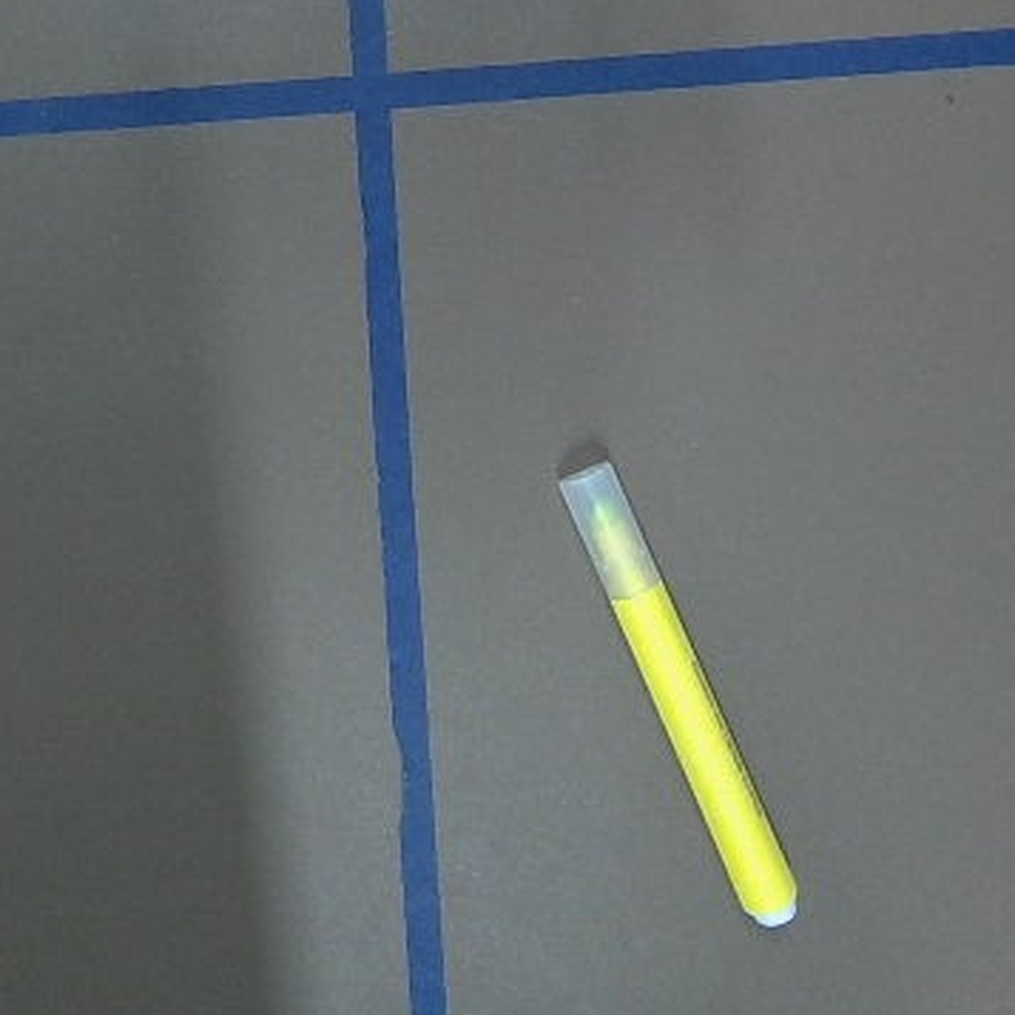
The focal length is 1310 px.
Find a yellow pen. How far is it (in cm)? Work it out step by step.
Location: (680, 700)
Edges: (582, 468), (782, 923)
Span in pixels = √((782 - 582)² + (923 - 468)²) = 497 px
Physical span ≈ 13.9 cm
Depth = focal length · physical span / span in pixels = 1310 · 13.9 / 497 = 36.6 cm
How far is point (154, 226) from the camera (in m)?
0.37
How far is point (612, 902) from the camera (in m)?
0.37
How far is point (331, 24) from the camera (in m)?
0.37
